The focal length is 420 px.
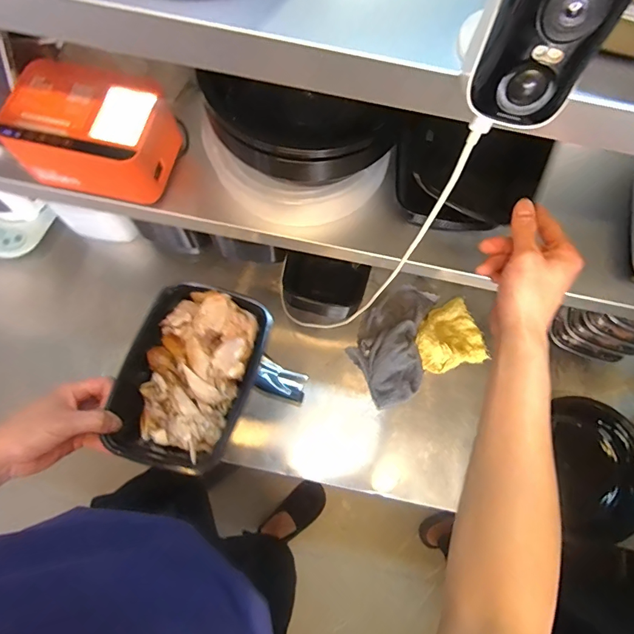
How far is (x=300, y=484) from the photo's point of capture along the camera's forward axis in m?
1.409

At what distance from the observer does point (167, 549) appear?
44.7 cm

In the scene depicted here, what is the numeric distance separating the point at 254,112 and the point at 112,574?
0.456 metres

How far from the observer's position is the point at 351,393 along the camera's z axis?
76.9 cm

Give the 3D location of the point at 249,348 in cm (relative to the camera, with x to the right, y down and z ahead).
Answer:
(-7.8, 3.7, 49.4)

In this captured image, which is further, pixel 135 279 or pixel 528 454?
pixel 135 279

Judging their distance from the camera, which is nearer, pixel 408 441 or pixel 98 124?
pixel 98 124

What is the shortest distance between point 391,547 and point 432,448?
727 mm

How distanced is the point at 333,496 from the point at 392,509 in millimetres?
193

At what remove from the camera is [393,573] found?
1266mm

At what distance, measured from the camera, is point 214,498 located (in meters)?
1.384

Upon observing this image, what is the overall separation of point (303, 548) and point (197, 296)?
115.6 cm

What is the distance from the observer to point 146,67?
1.715ft

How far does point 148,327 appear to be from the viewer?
48.1 centimetres

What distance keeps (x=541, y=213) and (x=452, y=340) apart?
0.372 meters

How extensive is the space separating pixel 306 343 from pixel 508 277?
1.536ft

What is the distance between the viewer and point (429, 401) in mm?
749

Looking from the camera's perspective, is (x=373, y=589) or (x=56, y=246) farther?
(x=373, y=589)

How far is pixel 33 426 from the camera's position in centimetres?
41.8

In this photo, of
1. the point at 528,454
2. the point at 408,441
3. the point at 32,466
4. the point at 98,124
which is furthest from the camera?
the point at 408,441

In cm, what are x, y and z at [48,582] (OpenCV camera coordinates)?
(-19.9, 19.7, 31.5)

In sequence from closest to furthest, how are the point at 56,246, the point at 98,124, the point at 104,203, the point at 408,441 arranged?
the point at 98,124
the point at 104,203
the point at 408,441
the point at 56,246

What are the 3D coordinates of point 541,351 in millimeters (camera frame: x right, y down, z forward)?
(194, 30, 367)
